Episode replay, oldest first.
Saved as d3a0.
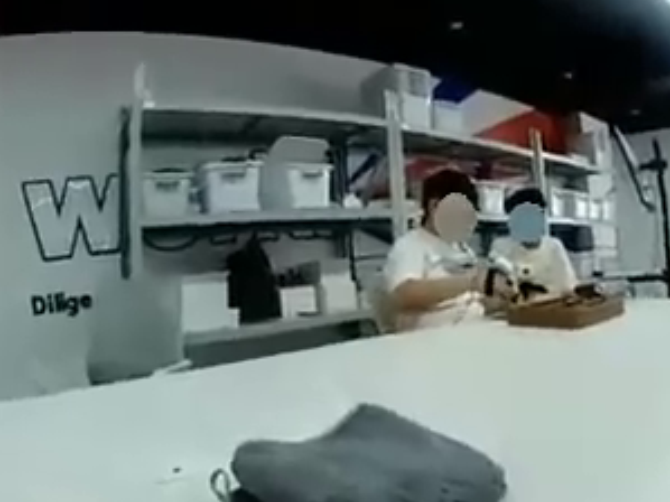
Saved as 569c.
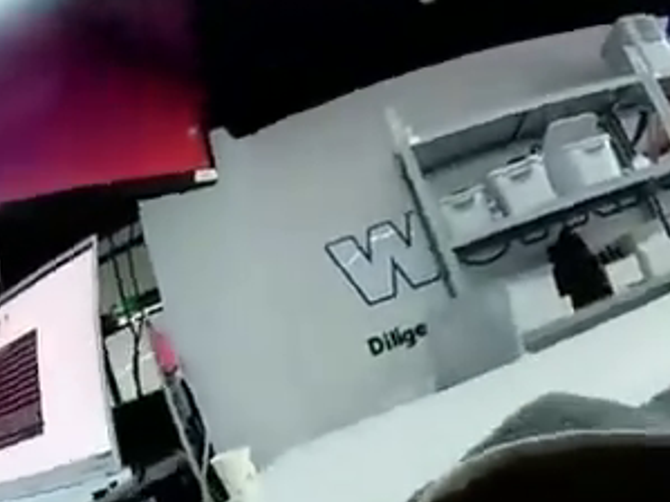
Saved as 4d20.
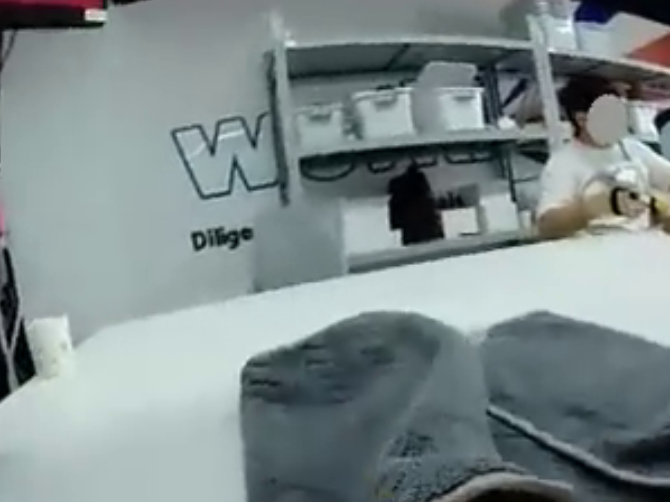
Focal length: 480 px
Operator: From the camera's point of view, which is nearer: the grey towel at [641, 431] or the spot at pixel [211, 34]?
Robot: the grey towel at [641, 431]
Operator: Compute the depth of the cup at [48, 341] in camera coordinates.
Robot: 61 centimetres
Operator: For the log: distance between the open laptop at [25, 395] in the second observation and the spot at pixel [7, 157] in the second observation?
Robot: 27 centimetres
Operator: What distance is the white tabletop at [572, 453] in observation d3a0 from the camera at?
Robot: 41 centimetres
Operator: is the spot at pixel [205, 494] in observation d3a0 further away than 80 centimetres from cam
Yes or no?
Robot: no
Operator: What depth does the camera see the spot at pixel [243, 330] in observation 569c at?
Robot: 301 centimetres
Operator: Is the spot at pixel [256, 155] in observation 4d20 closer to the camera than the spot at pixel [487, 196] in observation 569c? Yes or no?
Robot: no
